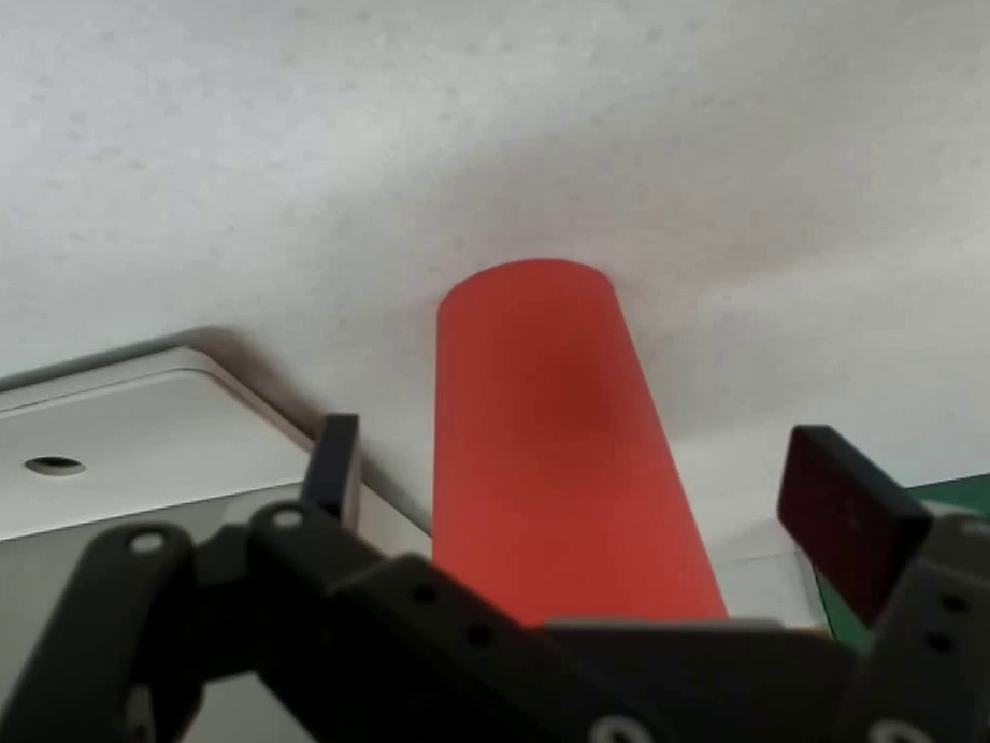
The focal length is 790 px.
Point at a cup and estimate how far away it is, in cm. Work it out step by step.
Pixel: (553, 441)
Edges: (432, 504), (660, 424)
Size in the image = sqrt((660 - 432)^2 + (504 - 424)^2) = 242 px
True size: about 6.5 cm
Depth = focal length * true size / size in the image = 790 * 6.5 / 242 = 21.2 cm
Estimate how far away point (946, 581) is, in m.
0.096
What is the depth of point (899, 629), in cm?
8.6
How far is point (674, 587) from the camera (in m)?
0.179
